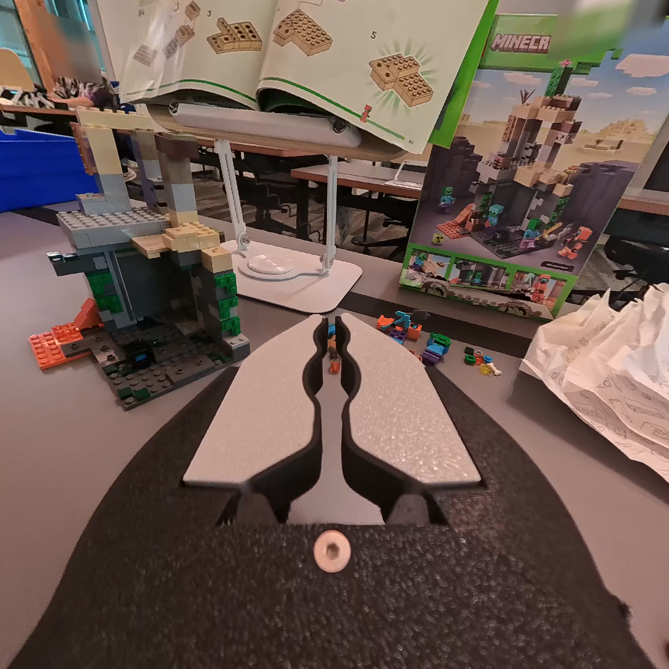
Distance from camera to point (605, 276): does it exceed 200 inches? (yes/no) no
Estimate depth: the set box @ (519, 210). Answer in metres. 0.332 metres
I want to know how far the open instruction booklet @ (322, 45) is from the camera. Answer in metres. 0.246 metres
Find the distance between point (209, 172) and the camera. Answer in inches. 194.6 inches
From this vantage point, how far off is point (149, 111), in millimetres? 351 millimetres
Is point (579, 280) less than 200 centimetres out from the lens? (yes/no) no
